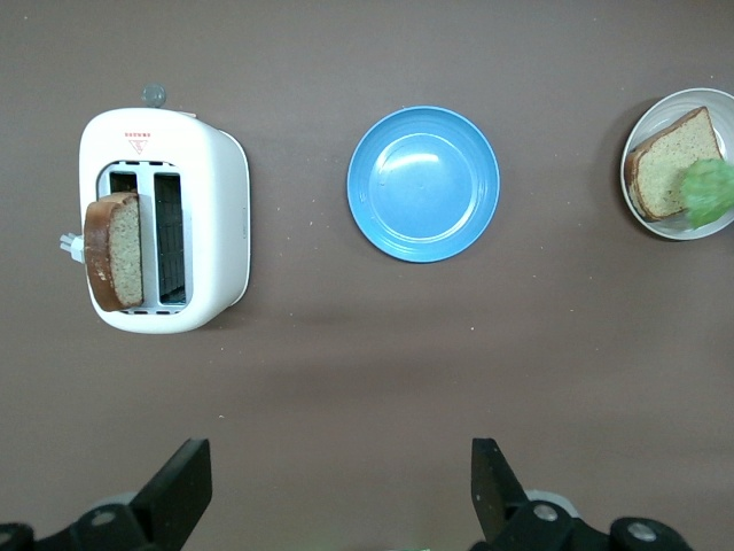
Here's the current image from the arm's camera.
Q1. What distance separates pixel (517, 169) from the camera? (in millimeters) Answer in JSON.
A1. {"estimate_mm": 605}

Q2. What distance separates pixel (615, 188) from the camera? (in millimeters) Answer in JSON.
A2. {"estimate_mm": 618}

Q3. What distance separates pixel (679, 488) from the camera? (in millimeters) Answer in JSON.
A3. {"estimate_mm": 701}

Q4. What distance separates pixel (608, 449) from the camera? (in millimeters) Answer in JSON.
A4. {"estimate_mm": 682}

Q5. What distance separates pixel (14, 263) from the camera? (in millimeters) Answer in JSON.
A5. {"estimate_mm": 585}

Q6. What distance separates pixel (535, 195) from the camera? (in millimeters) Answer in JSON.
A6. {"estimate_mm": 612}

